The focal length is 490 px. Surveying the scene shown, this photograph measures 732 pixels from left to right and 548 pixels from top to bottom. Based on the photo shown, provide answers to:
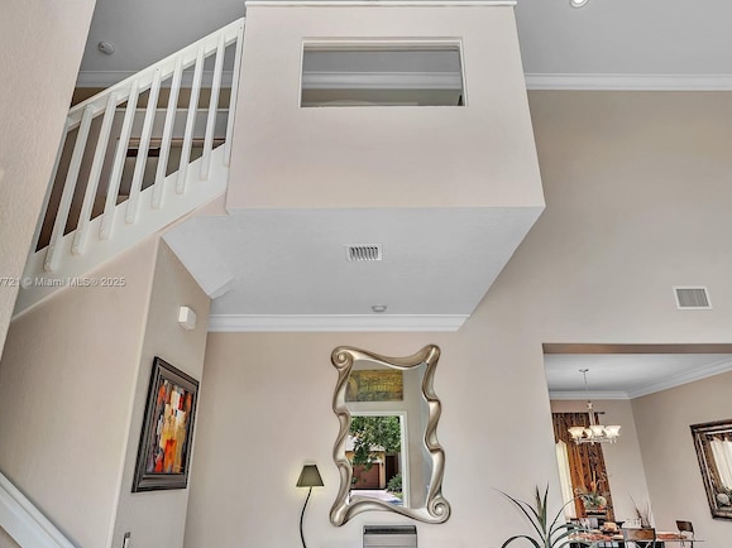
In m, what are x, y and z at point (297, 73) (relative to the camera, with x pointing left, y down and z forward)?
(0.40, -1.17, 2.91)

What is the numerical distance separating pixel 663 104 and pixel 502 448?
11.8 feet

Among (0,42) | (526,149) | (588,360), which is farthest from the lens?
(588,360)

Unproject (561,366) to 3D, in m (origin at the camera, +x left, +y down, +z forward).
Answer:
(-2.78, 1.32, 6.95)

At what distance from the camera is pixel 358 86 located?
3655mm

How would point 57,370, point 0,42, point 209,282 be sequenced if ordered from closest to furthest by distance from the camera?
point 0,42 < point 57,370 < point 209,282

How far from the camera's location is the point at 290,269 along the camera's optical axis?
10.6ft

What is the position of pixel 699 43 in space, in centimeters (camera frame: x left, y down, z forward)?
(-292, -202, 434)

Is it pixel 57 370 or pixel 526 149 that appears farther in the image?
pixel 526 149

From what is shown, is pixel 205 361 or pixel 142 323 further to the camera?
pixel 205 361

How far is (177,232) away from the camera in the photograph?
266 centimetres

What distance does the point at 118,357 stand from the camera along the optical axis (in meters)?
2.34

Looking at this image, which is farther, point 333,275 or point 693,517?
point 693,517

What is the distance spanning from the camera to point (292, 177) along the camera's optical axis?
264 cm

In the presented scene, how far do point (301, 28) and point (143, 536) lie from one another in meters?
2.93

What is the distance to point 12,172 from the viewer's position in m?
1.66

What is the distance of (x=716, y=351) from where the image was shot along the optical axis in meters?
4.25

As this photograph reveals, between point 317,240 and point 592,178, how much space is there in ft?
9.52

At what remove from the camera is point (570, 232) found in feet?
14.1

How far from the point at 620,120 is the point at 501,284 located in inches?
80.2

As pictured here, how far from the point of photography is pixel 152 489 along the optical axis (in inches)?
97.1

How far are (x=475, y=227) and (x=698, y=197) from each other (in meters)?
2.93

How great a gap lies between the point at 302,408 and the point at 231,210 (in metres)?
1.96
